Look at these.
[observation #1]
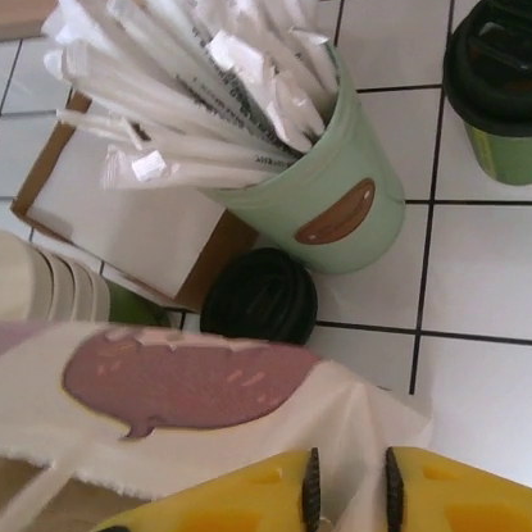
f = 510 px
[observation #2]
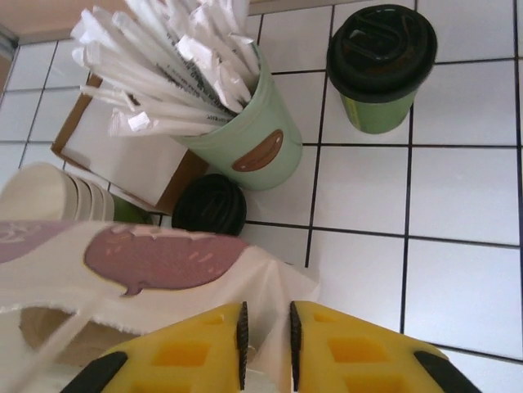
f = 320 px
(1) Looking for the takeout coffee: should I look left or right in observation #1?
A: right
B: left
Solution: A
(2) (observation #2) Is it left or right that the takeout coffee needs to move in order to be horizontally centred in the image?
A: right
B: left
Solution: B
